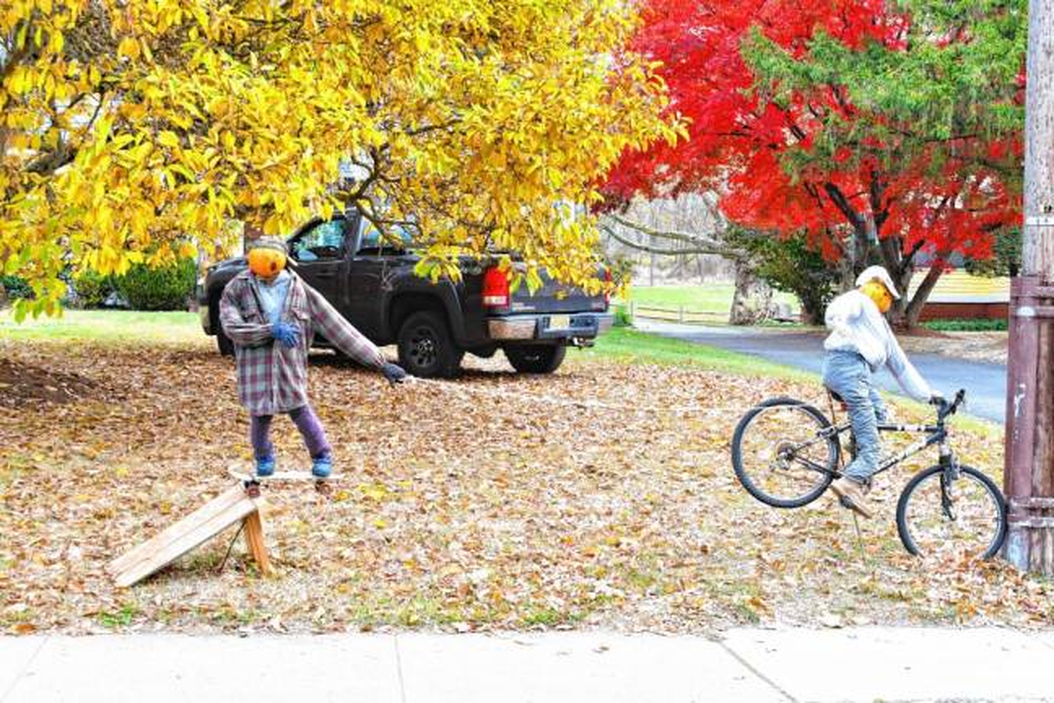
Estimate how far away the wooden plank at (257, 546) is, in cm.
643.0
